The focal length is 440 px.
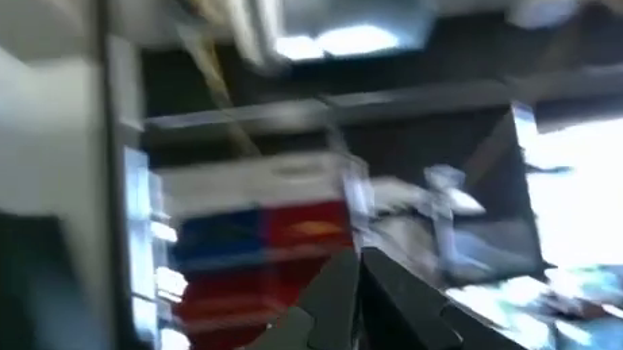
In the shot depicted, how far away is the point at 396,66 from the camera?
3173mm

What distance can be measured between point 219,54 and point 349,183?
4.565ft

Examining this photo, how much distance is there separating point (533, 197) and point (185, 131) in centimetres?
248.0

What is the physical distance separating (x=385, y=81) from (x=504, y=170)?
105.1 cm

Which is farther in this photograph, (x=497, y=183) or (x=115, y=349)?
(x=497, y=183)

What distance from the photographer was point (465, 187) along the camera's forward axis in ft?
10.019

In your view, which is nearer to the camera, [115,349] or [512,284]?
[115,349]

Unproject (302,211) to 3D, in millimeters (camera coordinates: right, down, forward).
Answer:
(-48, 189, 2267)

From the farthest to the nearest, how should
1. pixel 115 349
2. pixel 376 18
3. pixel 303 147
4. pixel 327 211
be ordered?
pixel 303 147
pixel 376 18
pixel 327 211
pixel 115 349

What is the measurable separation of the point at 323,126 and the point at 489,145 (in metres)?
1.189

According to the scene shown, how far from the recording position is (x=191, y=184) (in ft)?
9.304

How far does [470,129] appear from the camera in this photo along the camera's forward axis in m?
3.124

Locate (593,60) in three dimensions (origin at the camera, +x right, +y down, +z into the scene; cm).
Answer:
(200.2, -81.4, 307.7)

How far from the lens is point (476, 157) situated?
308.8 centimetres

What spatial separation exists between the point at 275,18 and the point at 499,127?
1723 mm

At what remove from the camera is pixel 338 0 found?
2.758 m

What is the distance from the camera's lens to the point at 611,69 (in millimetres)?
3057

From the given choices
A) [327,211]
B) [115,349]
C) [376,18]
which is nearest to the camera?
[115,349]

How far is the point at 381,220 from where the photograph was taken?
2565mm

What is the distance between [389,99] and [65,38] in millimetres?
2002

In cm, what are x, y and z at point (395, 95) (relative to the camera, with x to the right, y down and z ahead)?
(59.7, -56.5, 313.8)

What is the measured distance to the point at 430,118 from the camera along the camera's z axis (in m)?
3.156

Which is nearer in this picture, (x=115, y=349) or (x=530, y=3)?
(x=115, y=349)
